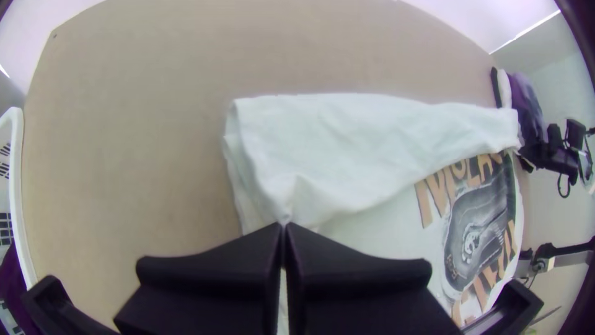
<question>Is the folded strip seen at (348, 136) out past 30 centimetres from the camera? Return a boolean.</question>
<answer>False</answer>
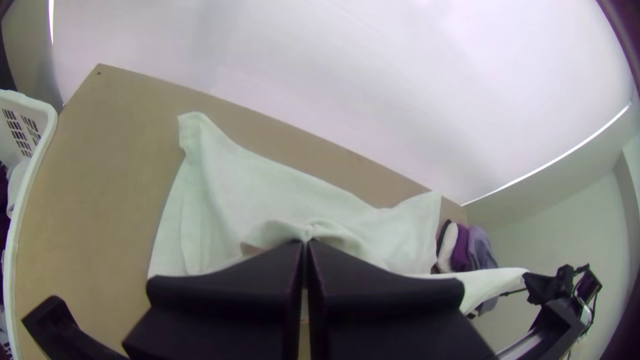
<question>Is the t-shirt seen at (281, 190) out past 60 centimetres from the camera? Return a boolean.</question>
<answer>False</answer>
